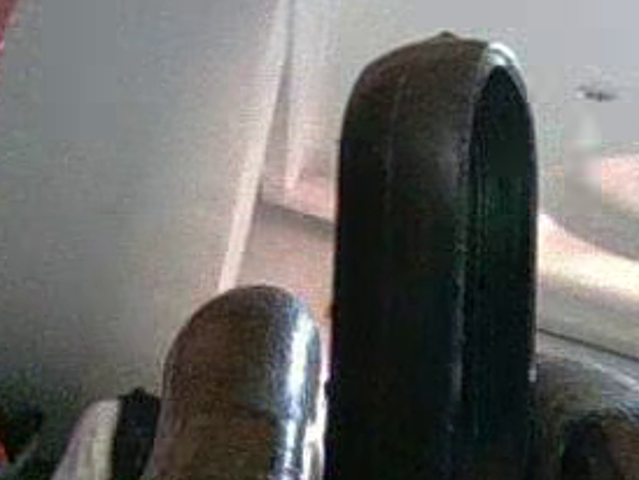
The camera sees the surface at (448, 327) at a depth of 7 centimetres.
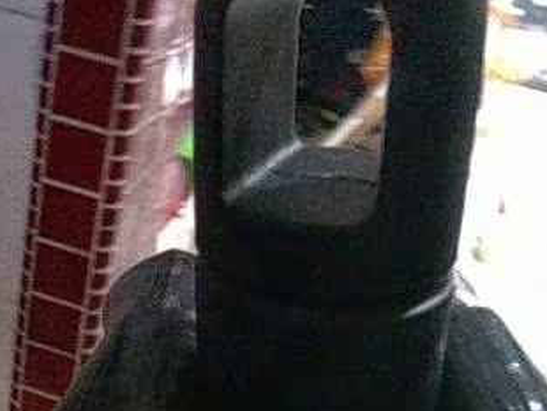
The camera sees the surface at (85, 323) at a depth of 54 centimetres.
